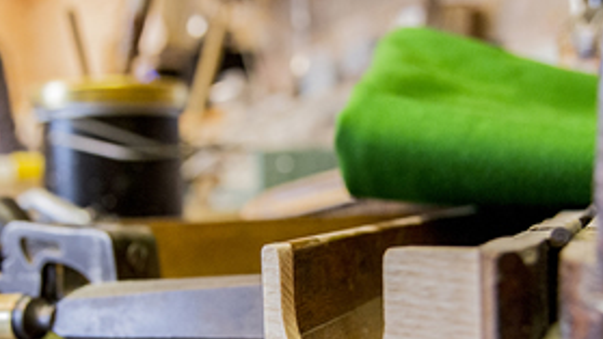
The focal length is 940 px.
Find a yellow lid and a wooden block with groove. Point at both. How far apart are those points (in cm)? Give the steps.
Yellow lid: at (111, 91), depth ≈ 110.0 cm
Wooden block with groove: at (418, 333), depth ≈ 43.7 cm
Difference in the image plane ≈ 30.6 cm
Depth difference = 110.0 − 43.7 = 66.3 cm
Total distance = √(difference in the image plane² + depth difference²) = √(30.6² + 66.3²) = 73.0 cm
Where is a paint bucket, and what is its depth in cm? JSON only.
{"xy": [113, 145], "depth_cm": 109.8}
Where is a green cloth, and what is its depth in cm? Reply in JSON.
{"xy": [467, 126], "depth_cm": 62.2}
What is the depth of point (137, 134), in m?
1.120
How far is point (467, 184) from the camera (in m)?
0.635
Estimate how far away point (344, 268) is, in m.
0.551
